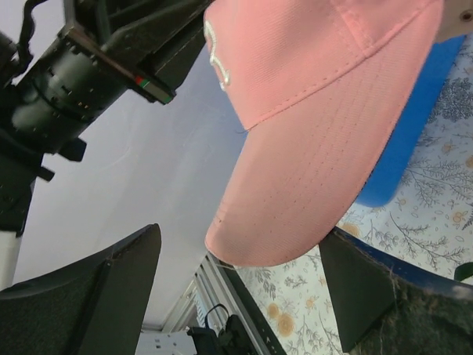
<question>Is the left half of the image free of the part of the blue bin located at column 377, row 192?</question>
<answer>Yes.</answer>
<question>If I poke the pink cap located at column 319, row 74 on its left side, will it slide toward the centre of the photo?</question>
<answer>No.</answer>
<question>Hit the blue bin located at column 377, row 192 sideways toward the nearest side edge of the frame. Which way is that, right or left?</question>
<answer>Right.</answer>
